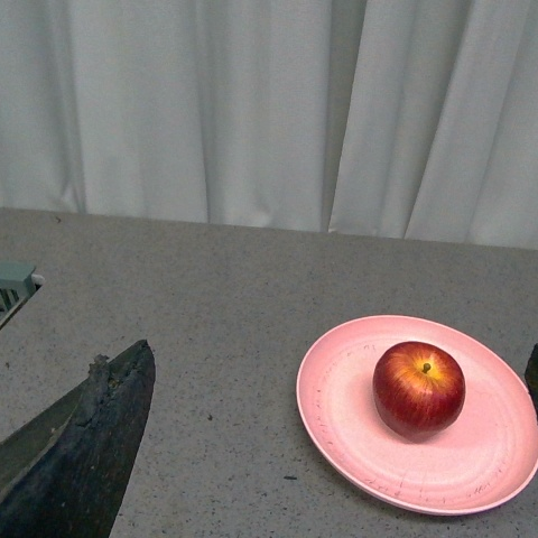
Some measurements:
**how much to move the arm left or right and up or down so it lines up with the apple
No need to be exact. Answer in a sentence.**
The in-plane displacement between the gripper axis and the apple amounts to 4 in right and 8 in down.

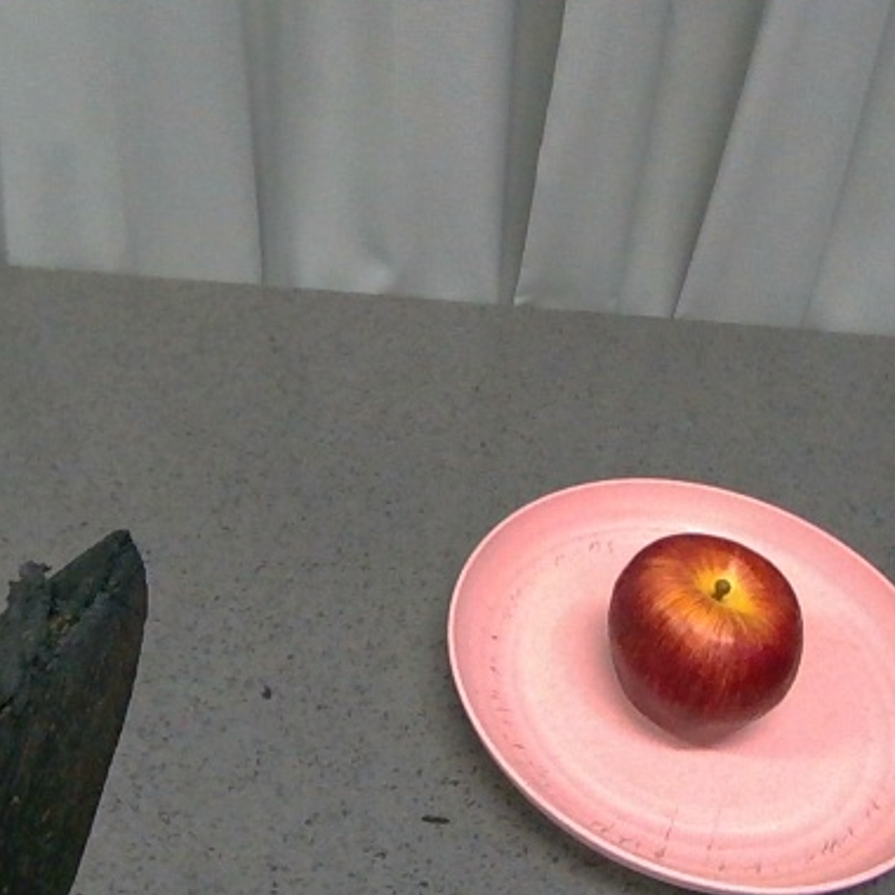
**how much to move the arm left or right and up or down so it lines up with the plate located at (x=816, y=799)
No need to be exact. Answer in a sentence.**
The in-plane displacement between the gripper axis and the plate located at (x=816, y=799) amounts to 6 in right and 11 in down.

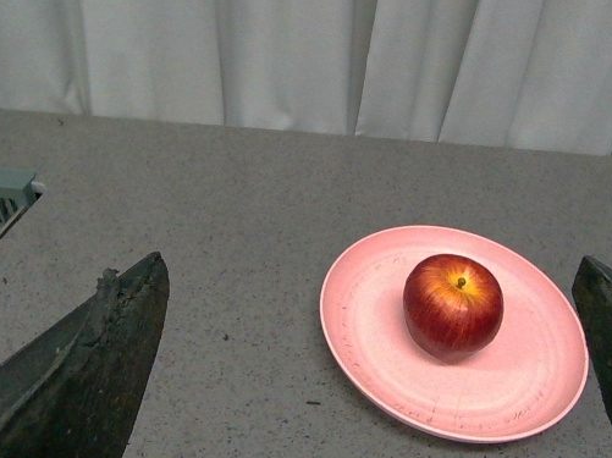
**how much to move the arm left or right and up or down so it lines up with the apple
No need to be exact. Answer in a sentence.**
The in-plane displacement between the gripper axis and the apple amounts to 4 in right and 8 in down.

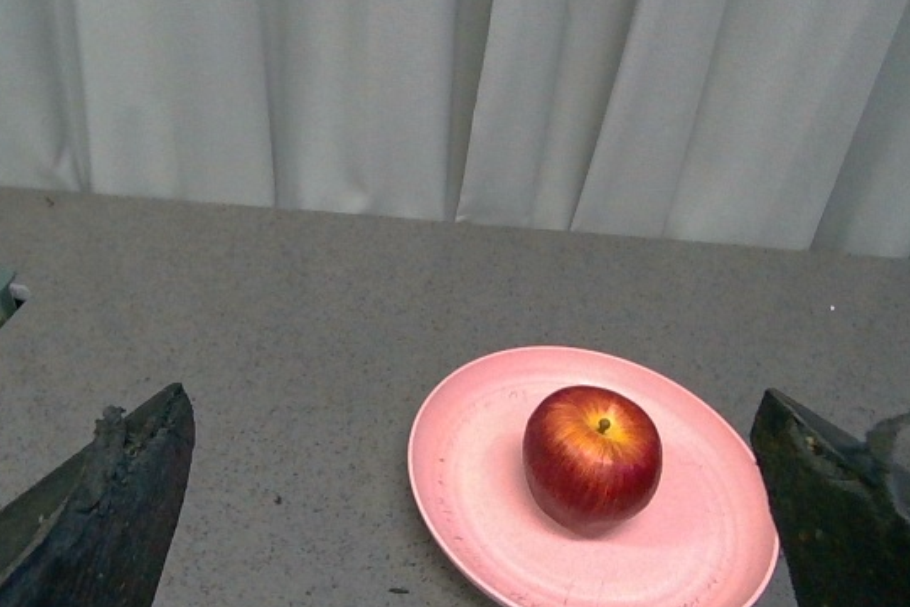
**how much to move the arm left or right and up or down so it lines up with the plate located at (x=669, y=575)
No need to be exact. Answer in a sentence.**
The in-plane displacement between the gripper axis and the plate amounts to 6 in right and 11 in down.

